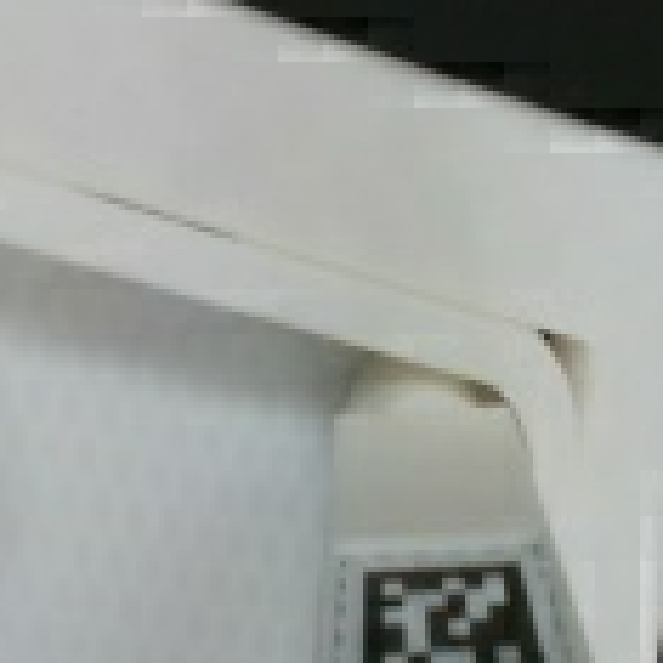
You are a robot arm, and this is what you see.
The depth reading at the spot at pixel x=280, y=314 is 157mm.
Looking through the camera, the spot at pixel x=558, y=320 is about 157mm away.
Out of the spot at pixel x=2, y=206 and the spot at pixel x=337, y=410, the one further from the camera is the spot at pixel x=337, y=410.
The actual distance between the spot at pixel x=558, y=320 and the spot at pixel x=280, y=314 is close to 49mm.
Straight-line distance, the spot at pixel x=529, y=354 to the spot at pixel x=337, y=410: 45mm.
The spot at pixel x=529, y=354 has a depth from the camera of 157mm.
